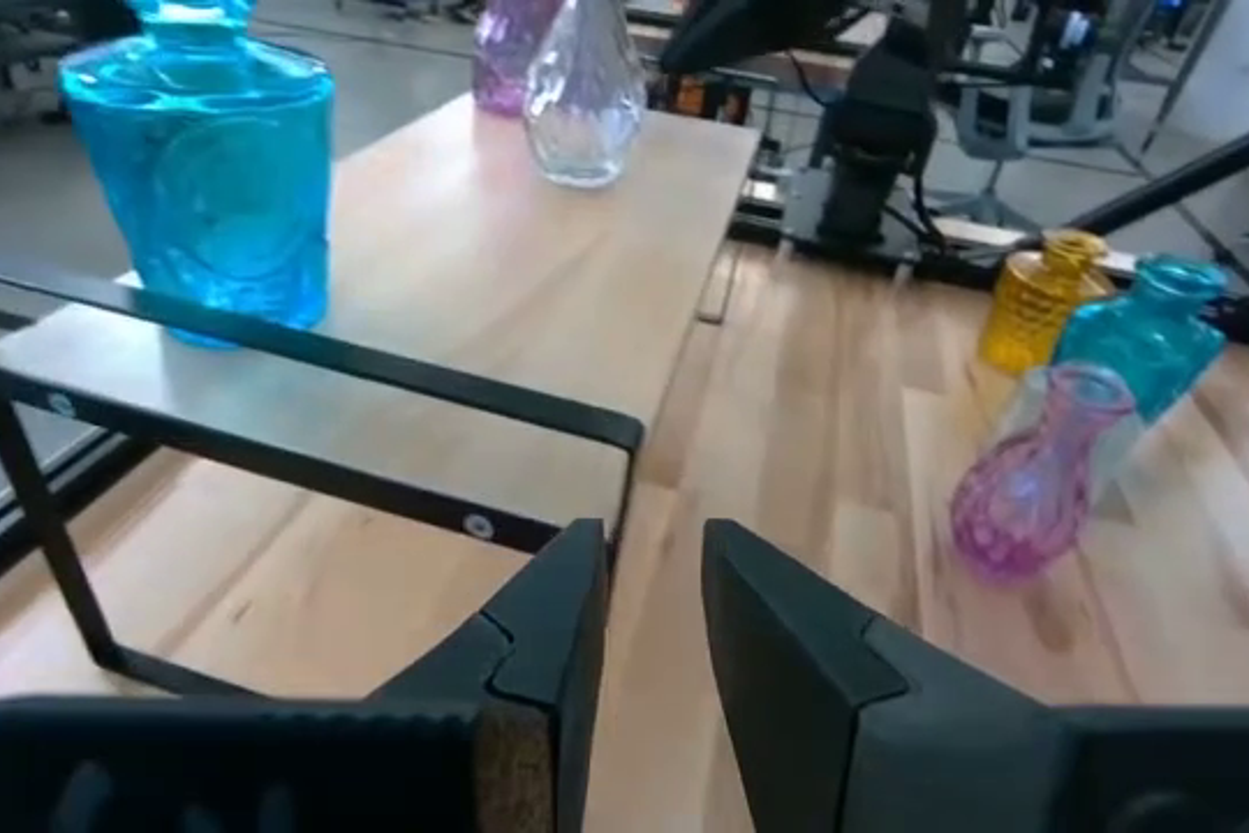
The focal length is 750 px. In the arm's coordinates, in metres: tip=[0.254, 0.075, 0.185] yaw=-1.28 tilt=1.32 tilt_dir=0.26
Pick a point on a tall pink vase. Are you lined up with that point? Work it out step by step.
Tall pink vase: at (505, 77)
Going straight down, the gripper lands: below the image
Error right in the image: about -0.063 m
Error up in the image: about 0.414 m
Image right, in the arm's axes = (cos(yaw), sin(yaw)) = (cos(-1.28), sin(-1.28)) = (0.287, -0.958)
Image up, in the arm's axes = (-sin(yaw), cos(yaw)) = (0.958, 0.287)
Move = error right * image right + error up * image up = -0.063 * (0.287, -0.958) + 0.414 * (0.958, 0.287) = (0.379, 0.179) m
New position = tip + move = (0.254, 0.075) + (0.379, 0.179) = (0.633, 0.254) m
Length of the move = sqrt(0.379^2 + 0.179^2) = 0.419 m
Lined up (within 0.02 m)? 0.419 >= 0.02, so no
